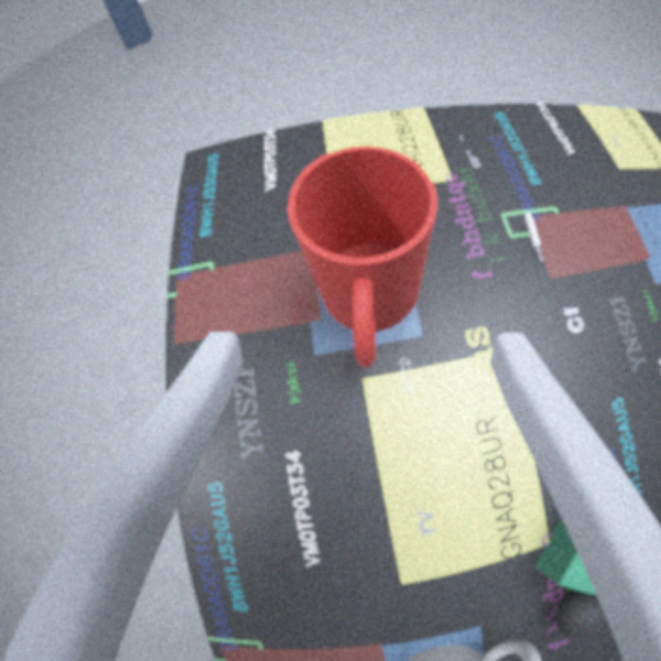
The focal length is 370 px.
Question: Along the direction of approach, how far does the point at (569, 126) lie ahead of the tips? I need it in cm. Tell me briefly.
Answer: Approx. 32.7 centimetres.

Question: Quick one: fingertip distance to the mug at (365, 222)? I need it in cm. Tell me briefly.
Answer: Around 18.5 centimetres, I'd say.

Question: Say how far the tool tip is from the plug. I need it in cm. Tell me briefly.
Answer: Around 24.9 centimetres, I'd say.

